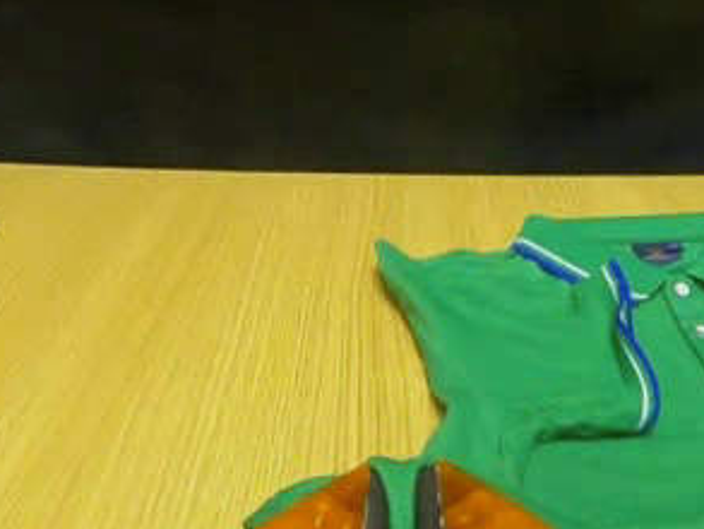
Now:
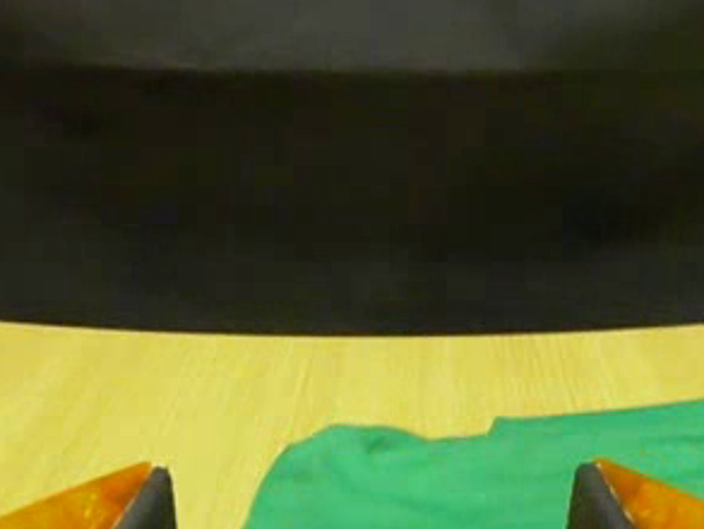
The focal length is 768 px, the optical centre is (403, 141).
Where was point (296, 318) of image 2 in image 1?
[358, 160]
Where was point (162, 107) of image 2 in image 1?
out of view
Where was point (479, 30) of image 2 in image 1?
out of view
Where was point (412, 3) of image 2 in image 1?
out of view
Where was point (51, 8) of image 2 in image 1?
out of view
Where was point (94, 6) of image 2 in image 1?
out of view
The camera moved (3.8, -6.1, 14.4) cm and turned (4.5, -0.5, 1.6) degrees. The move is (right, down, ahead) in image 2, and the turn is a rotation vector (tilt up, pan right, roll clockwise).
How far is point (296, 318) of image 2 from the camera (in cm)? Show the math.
Same point in image 1: (358, 160)
Lens distortion: too large to triangulate
Estimated depth: about 48.1 cm
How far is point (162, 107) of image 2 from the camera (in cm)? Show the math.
Same point in image 1: out of view, so can't triangulate
Estimated depth: about 44.8 cm
